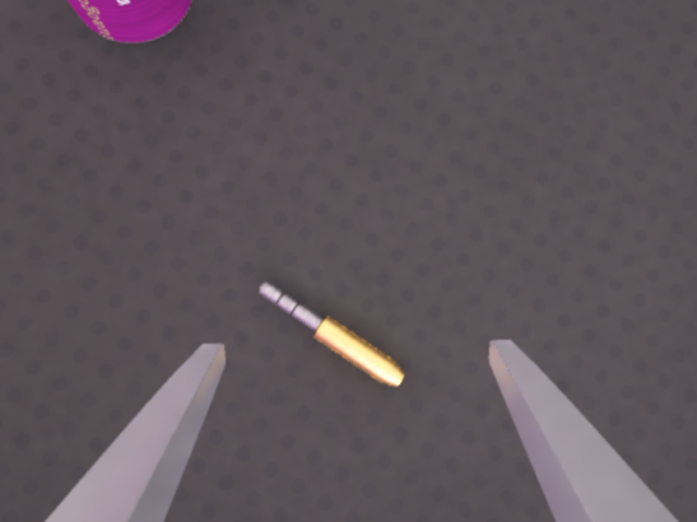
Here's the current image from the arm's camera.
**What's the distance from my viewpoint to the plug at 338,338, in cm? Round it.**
Looks like 23 cm.

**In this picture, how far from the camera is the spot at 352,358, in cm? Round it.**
Looks like 23 cm.

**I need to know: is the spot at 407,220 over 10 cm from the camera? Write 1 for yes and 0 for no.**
1

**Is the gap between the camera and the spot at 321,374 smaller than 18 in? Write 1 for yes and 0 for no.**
1

